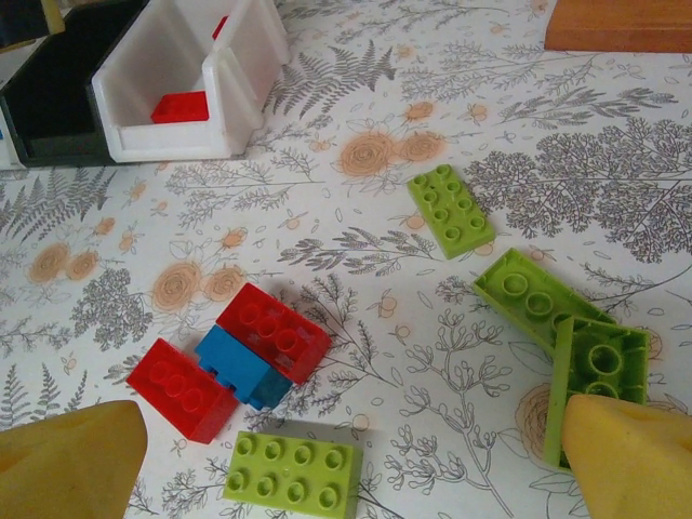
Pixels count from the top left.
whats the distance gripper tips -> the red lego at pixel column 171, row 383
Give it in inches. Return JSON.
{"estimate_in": 7.2}
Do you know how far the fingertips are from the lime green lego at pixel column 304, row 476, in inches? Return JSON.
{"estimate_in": 5.0}
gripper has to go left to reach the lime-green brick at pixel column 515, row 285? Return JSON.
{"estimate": false}
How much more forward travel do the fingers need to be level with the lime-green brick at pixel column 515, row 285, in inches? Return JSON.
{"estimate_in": 5.1}
